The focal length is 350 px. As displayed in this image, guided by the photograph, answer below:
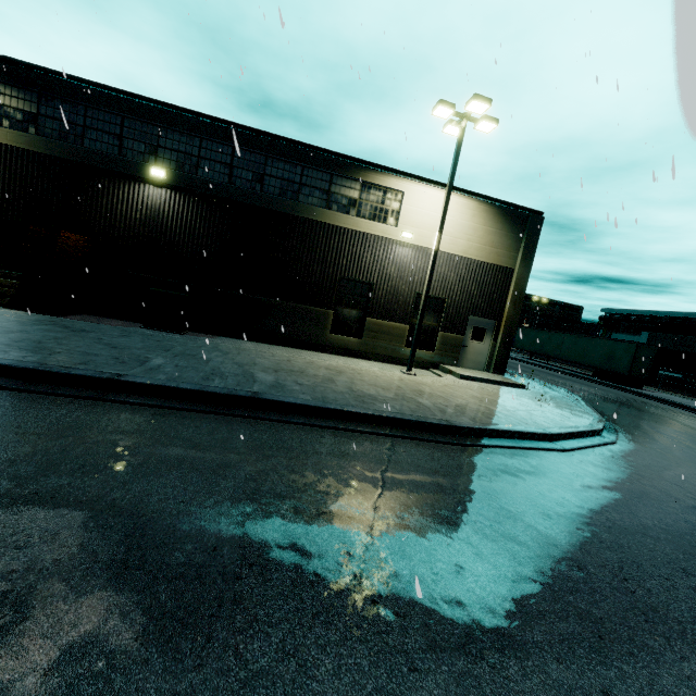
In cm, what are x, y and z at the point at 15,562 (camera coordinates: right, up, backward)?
(-238, -154, -250)

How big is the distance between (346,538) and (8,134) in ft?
56.2

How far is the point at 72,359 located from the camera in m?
6.56

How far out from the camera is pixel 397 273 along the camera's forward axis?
1520 cm

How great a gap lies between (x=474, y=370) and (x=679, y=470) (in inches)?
339

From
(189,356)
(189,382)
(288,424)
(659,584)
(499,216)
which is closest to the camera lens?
(659,584)

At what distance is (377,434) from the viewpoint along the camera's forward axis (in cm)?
656

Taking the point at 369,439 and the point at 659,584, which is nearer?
the point at 659,584

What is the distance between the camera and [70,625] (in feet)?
7.05

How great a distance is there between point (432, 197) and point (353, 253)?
420cm

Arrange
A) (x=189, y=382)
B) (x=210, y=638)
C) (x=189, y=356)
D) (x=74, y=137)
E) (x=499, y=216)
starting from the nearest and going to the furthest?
1. (x=210, y=638)
2. (x=189, y=382)
3. (x=189, y=356)
4. (x=74, y=137)
5. (x=499, y=216)

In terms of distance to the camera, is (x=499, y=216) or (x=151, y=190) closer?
(x=151, y=190)

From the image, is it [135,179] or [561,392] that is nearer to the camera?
[135,179]

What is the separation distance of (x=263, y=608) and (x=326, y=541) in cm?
95

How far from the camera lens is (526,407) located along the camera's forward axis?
36.8ft

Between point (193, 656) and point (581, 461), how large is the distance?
824 cm

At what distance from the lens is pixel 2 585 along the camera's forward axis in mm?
2316

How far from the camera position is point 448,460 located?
6.08m

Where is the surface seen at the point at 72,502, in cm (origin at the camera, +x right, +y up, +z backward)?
(-254, -143, -320)

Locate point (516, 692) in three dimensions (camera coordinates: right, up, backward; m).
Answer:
(1.11, -2.28, -2.31)

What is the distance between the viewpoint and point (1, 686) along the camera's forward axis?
1.79 meters

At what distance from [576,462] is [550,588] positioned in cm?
509

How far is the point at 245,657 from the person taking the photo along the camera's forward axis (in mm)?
2168
